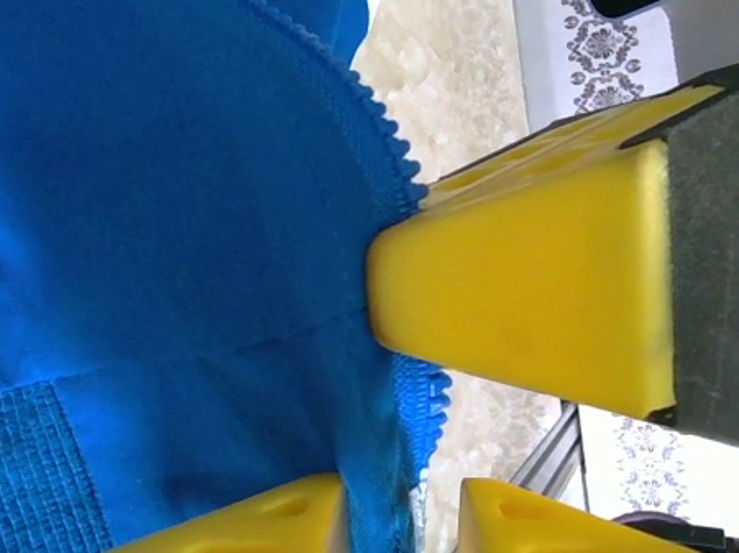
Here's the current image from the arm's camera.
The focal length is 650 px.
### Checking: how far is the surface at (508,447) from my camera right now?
49.9 cm

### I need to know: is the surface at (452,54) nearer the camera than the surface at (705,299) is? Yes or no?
no

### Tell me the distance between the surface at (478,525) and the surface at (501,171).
5.1 cm

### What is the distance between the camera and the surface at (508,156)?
11.2 cm

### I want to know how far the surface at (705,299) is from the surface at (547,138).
4.4 cm

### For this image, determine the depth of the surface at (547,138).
11.2 cm

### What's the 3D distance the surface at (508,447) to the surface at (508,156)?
42.5 cm

